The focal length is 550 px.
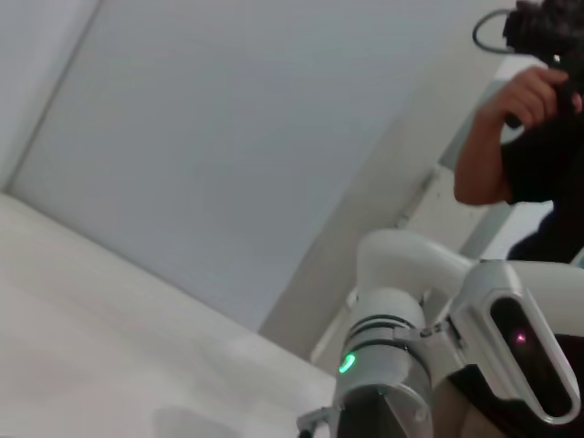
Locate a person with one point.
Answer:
(538, 100)

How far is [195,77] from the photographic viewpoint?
68.7 centimetres

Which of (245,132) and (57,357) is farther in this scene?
(245,132)

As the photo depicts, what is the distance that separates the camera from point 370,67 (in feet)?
2.222

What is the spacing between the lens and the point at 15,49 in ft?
1.978

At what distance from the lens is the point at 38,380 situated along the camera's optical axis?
453 mm

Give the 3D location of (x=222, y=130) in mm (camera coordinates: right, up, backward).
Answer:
(-80, 114, -698)

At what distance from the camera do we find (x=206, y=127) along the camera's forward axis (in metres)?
0.698

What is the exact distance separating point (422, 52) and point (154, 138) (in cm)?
34.5

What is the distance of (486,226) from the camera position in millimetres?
1481

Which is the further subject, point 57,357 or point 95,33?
point 95,33

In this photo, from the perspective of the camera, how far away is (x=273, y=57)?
680mm

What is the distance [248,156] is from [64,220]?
0.838 ft

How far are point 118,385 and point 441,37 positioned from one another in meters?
0.528

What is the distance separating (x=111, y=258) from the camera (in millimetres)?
733

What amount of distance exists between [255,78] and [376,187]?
718mm

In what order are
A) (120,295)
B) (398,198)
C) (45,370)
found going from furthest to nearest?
1. (398,198)
2. (120,295)
3. (45,370)

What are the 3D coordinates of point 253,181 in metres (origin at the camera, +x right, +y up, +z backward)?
(-0.042, 0.052, -0.709)
